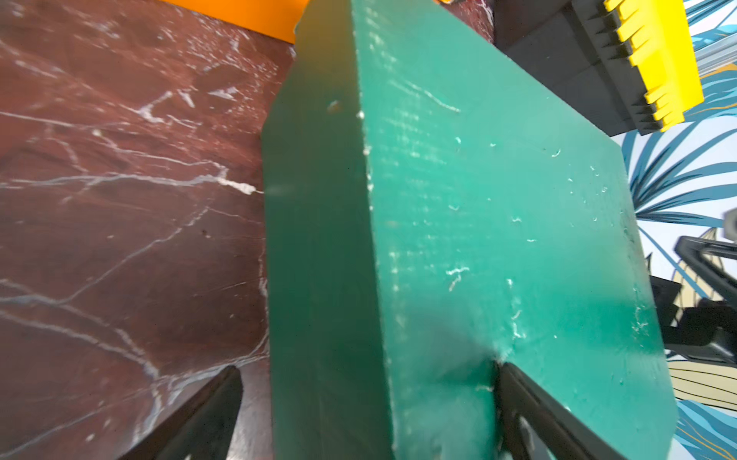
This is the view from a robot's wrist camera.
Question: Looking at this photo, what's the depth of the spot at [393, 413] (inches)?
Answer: roughly 2.6 in

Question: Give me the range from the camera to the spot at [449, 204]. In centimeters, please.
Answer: roughly 9.3 cm

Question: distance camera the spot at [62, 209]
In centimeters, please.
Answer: roughly 11.6 cm

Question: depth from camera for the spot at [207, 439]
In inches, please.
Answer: roughly 3.1 in

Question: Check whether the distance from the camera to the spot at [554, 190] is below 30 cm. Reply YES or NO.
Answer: YES

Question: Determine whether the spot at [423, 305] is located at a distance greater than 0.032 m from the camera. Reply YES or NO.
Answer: YES

